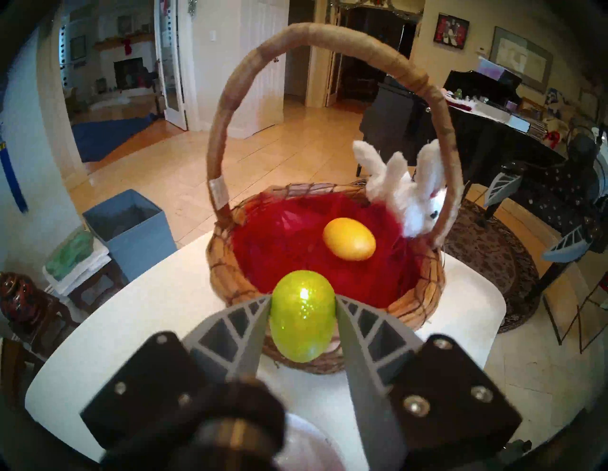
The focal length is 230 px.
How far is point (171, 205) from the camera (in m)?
1.73
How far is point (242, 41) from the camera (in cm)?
223.8
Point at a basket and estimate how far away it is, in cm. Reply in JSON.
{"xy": [416, 304], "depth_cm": 18.0}
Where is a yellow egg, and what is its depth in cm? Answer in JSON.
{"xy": [347, 237], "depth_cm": 21.6}
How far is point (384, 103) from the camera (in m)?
1.20
